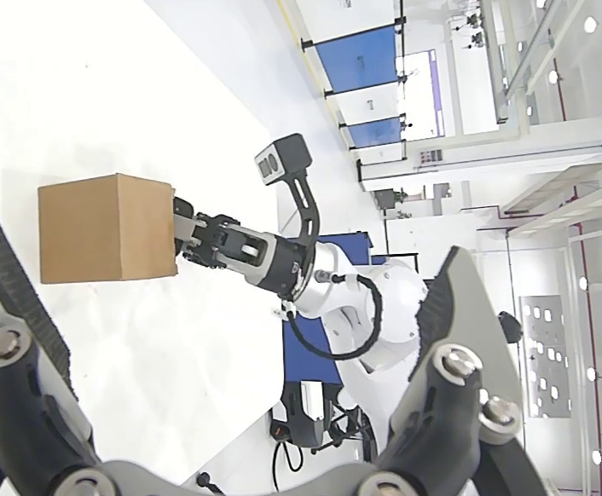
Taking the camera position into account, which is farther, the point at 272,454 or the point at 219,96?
the point at 272,454

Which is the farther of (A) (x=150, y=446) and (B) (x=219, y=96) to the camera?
(B) (x=219, y=96)

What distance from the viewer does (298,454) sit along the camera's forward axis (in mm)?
3174

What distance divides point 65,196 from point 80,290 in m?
0.09

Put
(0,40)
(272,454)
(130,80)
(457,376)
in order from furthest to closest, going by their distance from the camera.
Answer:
(272,454) → (130,80) → (0,40) → (457,376)

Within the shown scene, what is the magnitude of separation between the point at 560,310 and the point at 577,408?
1347 mm

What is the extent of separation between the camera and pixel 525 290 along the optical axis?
21.454 ft

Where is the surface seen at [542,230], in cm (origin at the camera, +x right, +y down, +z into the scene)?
(366.8, -27.3, 674.8)

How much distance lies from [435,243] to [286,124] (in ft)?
12.73

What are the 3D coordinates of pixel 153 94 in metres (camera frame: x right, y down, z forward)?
(-0.180, -0.191, 0.476)

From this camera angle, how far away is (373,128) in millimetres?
5912

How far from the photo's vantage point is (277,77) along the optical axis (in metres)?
3.47

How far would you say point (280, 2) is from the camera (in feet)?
12.45

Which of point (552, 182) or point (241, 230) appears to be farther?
point (552, 182)

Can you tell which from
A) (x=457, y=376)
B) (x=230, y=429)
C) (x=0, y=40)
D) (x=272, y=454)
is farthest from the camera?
(x=272, y=454)

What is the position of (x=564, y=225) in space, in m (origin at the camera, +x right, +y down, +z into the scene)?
(3.996, -0.351, 6.743)

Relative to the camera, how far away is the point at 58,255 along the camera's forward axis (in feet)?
0.97

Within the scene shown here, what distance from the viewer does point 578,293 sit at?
634.7cm

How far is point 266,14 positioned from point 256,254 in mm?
3536

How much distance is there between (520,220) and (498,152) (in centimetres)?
149.4

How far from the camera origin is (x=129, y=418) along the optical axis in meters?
0.40

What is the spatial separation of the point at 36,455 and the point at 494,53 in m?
7.20

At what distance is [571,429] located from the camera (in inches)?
239.41
